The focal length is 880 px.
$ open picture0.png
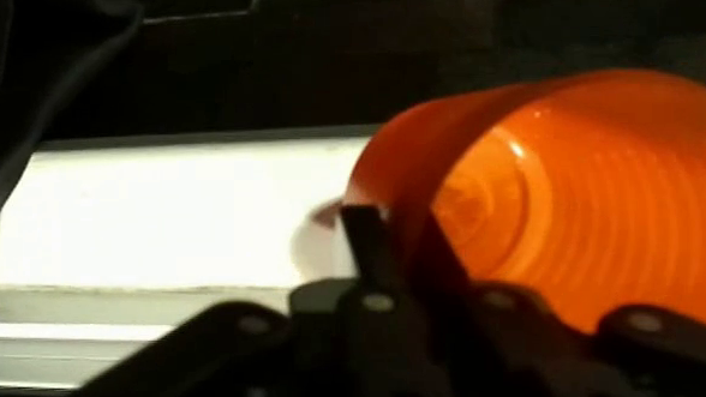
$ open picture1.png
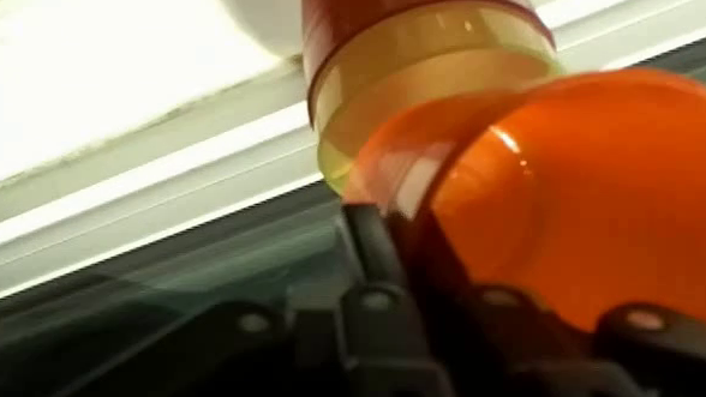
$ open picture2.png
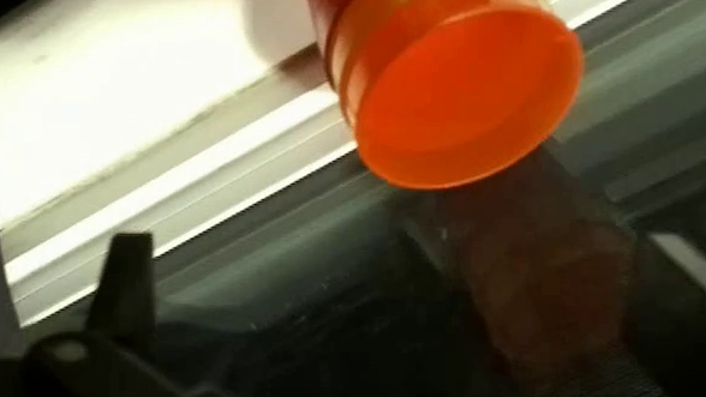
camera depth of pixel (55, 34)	36 cm
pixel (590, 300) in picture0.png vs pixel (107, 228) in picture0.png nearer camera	pixel (590, 300) in picture0.png
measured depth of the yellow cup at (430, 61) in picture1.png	21 cm
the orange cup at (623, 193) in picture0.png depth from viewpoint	21 cm
